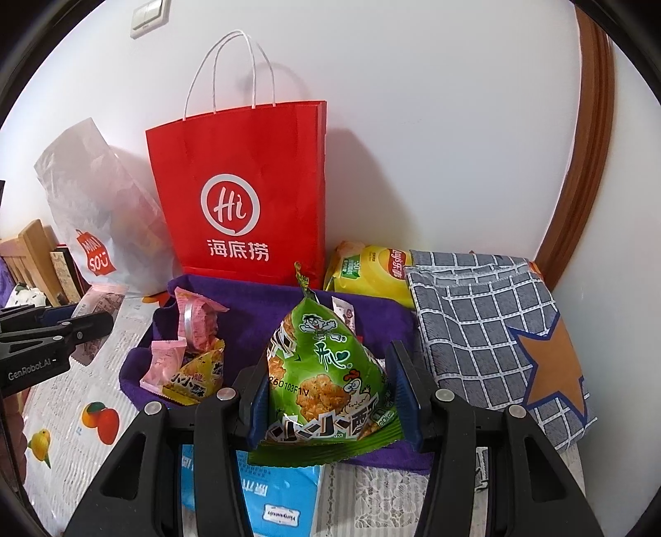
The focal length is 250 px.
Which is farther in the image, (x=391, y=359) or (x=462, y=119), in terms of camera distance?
(x=462, y=119)

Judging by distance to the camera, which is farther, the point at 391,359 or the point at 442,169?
the point at 442,169

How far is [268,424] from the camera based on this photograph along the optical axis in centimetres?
8.2

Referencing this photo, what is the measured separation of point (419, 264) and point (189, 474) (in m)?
0.39

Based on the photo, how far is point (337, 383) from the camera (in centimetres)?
8.3

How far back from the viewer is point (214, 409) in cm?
6.6

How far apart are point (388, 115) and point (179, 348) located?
16.28 inches

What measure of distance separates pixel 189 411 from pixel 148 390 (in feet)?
0.77

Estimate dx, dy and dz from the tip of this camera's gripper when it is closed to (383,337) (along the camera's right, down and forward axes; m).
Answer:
(0.059, 0.035, 0.185)

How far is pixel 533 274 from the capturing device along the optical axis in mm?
327

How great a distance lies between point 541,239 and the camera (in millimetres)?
406

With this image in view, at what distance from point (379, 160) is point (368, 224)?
0.11 m

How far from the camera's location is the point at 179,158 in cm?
24.1

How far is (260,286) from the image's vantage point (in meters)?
0.35

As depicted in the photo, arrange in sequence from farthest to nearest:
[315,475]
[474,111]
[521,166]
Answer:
[521,166]
[474,111]
[315,475]

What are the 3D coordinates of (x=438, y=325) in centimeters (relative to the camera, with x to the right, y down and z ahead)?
(12.0, 5.2, 27.7)

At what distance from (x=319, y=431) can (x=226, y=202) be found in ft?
0.92

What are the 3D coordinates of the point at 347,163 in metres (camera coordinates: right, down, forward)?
(0.018, -0.177, 0.357)

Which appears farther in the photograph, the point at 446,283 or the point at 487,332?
the point at 446,283

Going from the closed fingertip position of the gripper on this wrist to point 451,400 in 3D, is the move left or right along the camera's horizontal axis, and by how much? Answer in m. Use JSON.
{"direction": "right", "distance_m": 0.037}

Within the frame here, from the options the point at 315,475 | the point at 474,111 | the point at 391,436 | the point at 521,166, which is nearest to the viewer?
the point at 391,436

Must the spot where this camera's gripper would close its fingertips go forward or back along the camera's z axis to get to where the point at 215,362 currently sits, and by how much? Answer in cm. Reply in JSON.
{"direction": "forward", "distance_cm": 9.6}

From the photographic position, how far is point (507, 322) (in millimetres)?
313

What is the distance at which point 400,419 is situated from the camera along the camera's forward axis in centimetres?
8.3

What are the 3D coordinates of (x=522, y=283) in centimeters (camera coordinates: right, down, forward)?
(29.5, 0.3, 32.3)

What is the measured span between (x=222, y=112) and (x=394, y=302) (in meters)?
0.32

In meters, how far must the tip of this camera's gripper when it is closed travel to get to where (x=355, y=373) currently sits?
0.04
